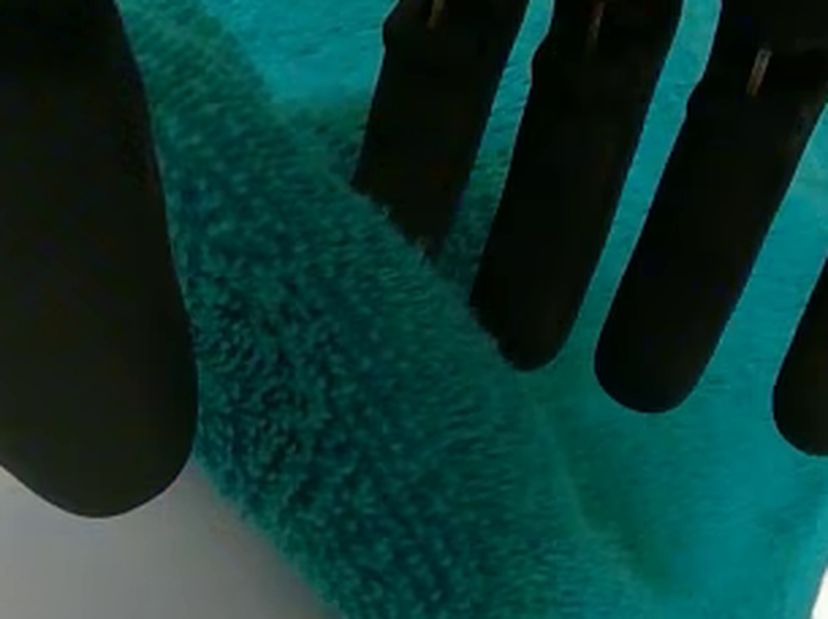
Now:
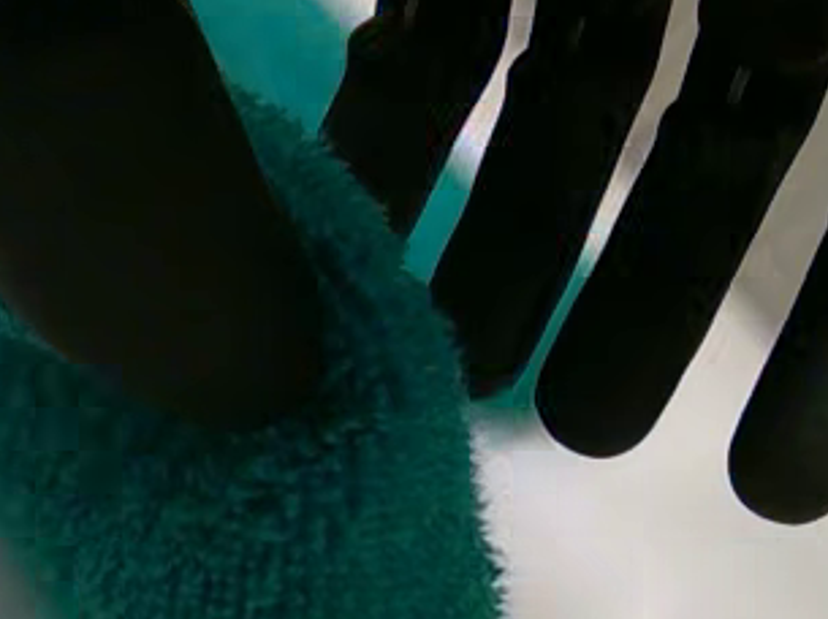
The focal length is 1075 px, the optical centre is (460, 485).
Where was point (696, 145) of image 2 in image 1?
moved
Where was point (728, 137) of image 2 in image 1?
moved
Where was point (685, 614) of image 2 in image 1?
out of view
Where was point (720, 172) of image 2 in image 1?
moved
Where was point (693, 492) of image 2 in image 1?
out of view
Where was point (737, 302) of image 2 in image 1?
out of view
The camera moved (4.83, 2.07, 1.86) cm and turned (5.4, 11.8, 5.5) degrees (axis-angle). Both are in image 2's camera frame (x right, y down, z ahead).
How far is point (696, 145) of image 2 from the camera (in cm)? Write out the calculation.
In image 1: it moved, so can't triangulate
Depth by eye ≈ 13.2 cm
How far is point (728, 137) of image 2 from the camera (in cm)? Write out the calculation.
In image 1: it moved, so can't triangulate
Depth by eye ≈ 13.1 cm
